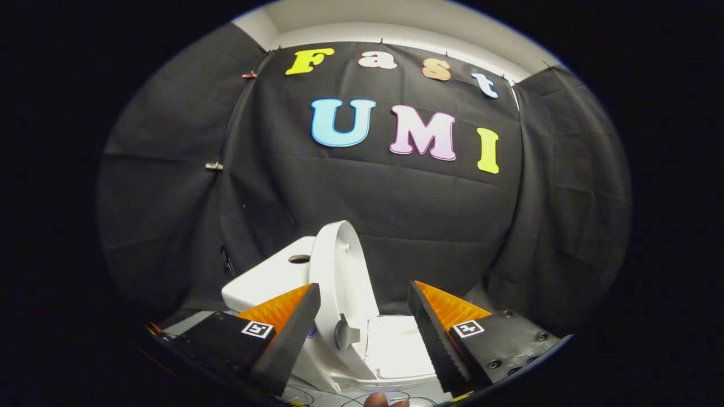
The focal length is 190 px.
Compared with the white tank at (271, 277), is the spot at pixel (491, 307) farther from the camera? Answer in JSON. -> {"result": true}
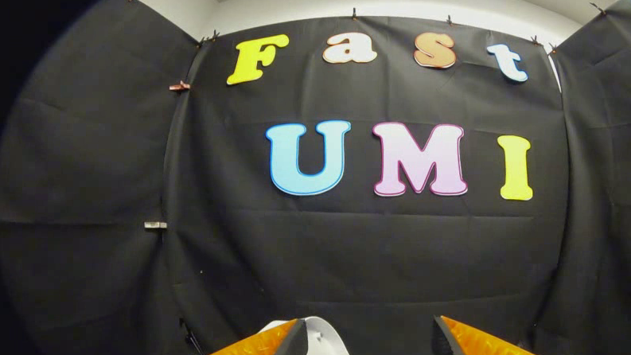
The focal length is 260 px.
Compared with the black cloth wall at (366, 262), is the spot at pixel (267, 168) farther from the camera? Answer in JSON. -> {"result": true}
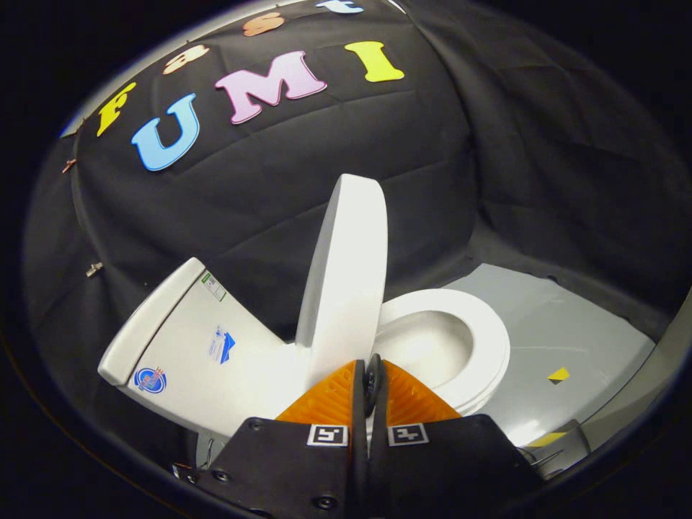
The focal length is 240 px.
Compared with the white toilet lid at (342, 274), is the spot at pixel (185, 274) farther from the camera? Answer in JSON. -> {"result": true}
